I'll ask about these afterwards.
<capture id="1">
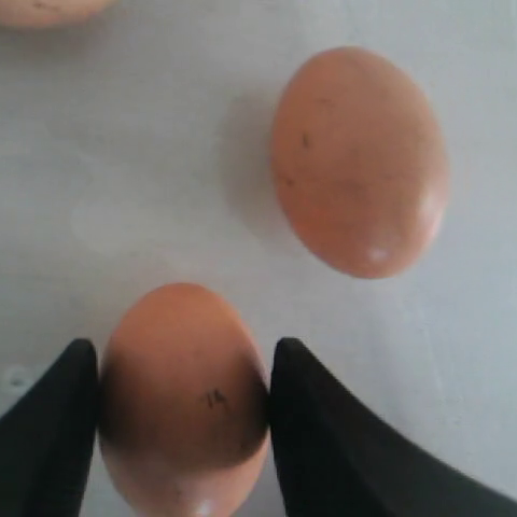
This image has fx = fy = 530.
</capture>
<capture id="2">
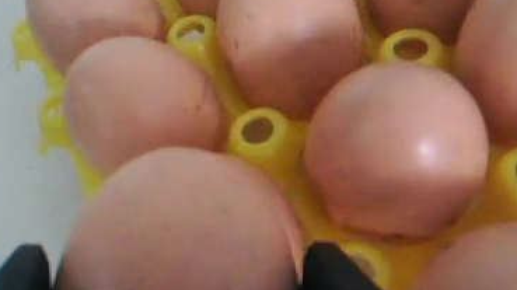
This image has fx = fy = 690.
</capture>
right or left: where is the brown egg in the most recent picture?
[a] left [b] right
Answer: [b] right
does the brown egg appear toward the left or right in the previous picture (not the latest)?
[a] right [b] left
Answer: [a] right
